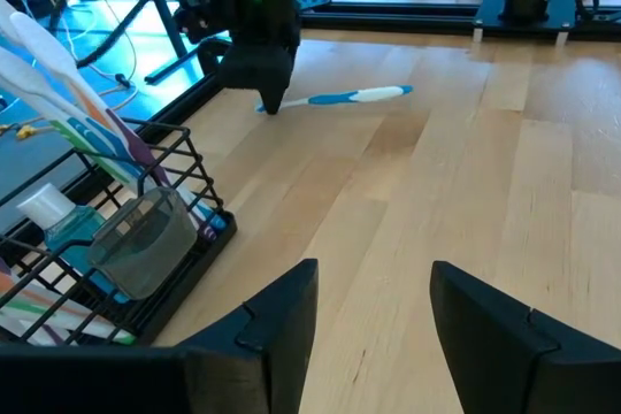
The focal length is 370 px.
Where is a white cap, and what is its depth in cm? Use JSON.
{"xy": [48, 206], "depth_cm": 22.7}
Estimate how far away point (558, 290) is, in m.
0.250
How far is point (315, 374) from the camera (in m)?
0.231
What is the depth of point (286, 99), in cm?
47.6
